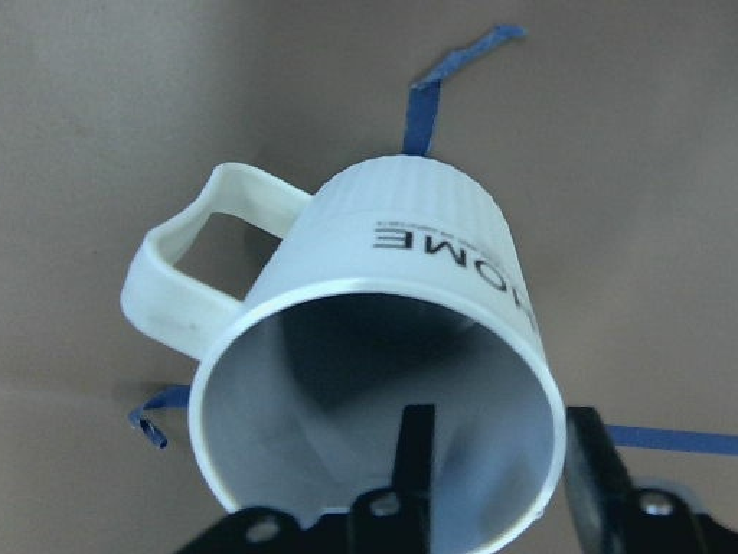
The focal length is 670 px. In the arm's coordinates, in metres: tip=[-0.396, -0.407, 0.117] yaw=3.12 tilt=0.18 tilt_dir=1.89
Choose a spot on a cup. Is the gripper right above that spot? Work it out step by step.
Cup: at (387, 305)
Spot straight below the gripper: (458, 262)
Error right in the picture ≈ -0.030 m
Error up in the picture ≈ -0.011 m
Picture right, in the arm's axes = (cos(yaw), sin(yaw)) = (cos(3.12), sin(3.12)) = (-1.000, 0.022)
Picture up, in the arm's axes = (-sin(yaw), cos(yaw)) = (-0.022, -1.000)
Move = error right * picture right + error up * picture up = -0.030 * (-1.000, 0.022) + (-0.011) * (-0.022, -1.000) = (0.030, 0.010) m
Target = tip + move = (-0.396, -0.407) + (0.030, 0.010) = (-0.366, -0.397) m
Distance to move = sqrt(0.030^2 + 0.010^2) = 0.032 m
Lined up (within 0.02 m)? 0.032 >= 0.02, so no
